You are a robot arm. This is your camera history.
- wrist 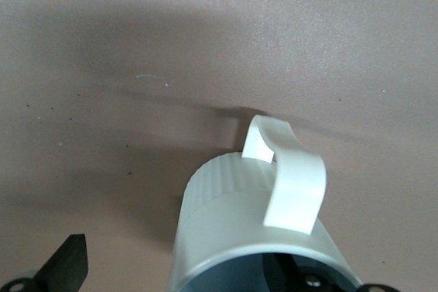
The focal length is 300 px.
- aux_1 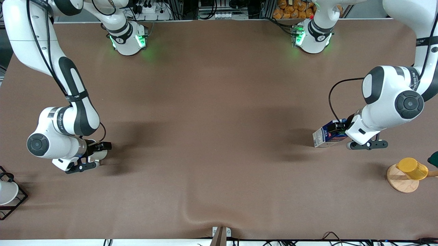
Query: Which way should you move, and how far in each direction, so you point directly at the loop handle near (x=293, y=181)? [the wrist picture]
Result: 44 mm right / 48 mm up
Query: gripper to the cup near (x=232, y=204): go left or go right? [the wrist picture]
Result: Right
